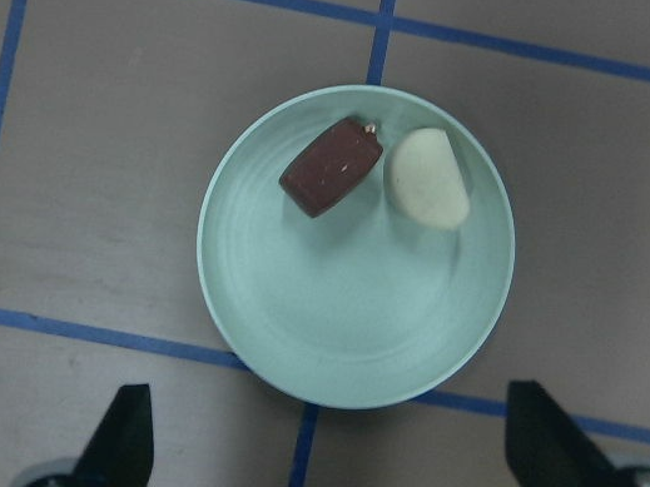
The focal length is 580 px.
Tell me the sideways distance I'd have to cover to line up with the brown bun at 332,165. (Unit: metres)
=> 0.019 metres right
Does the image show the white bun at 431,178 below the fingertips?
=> no
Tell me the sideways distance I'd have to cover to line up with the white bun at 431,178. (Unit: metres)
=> 0.079 metres right
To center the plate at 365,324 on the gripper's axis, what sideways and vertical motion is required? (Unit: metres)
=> 0.044 metres right, then 0.057 metres down
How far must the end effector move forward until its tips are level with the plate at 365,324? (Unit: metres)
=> 0.220 metres
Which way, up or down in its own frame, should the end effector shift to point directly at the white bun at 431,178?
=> up
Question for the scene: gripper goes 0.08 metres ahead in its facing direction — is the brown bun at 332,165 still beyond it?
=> yes
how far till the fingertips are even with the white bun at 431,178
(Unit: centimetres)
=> 19.5 centimetres
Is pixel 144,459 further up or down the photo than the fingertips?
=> down
